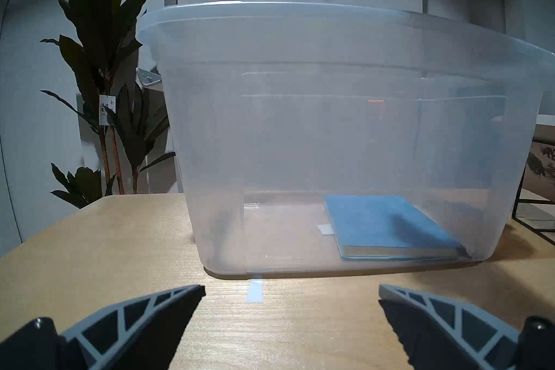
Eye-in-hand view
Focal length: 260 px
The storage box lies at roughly 19.9 cm from the camera.
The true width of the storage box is 23.0 cm.
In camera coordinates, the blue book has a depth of 25.1 cm.
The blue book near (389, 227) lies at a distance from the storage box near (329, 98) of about 13.1 cm.
